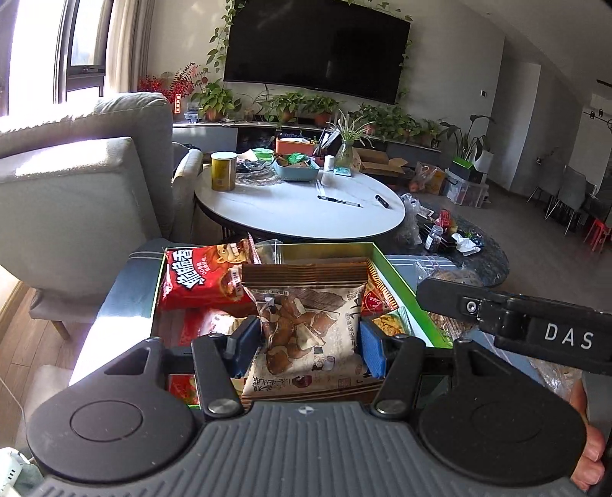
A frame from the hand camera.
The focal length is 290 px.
In this image, the depth of pixel (369, 349) is roughly 113 millimetres.
Measured in 3D, the distance from pixel (356, 87) to pixel (369, 349) is 2675 millimetres.
The depth of pixel (59, 265) is 484 millimetres.
For pixel (356, 87) versus pixel (83, 279), closer to the camera is pixel (83, 279).
Pixel (425, 72) appears at a camera distance of 2262 millimetres.
Out of pixel (479, 264) and pixel (502, 162), the one further from the camera is pixel (502, 162).
The 3D distance between pixel (502, 162) and pixel (479, 264) comes to 3626 millimetres.
